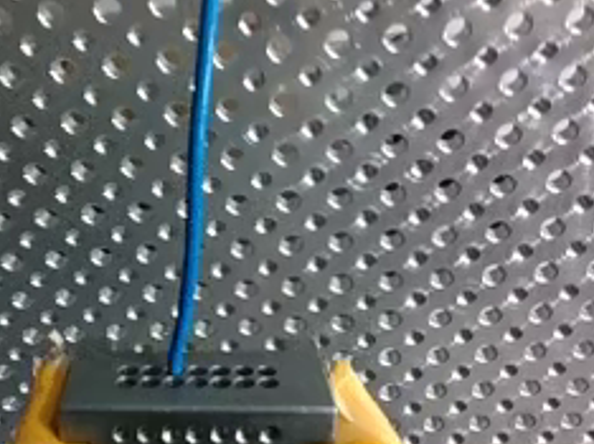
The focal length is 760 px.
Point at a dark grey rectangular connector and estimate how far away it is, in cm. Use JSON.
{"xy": [232, 414], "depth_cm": 11.0}
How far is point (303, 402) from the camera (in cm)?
11.2
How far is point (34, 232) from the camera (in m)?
0.32
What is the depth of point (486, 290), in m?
0.32
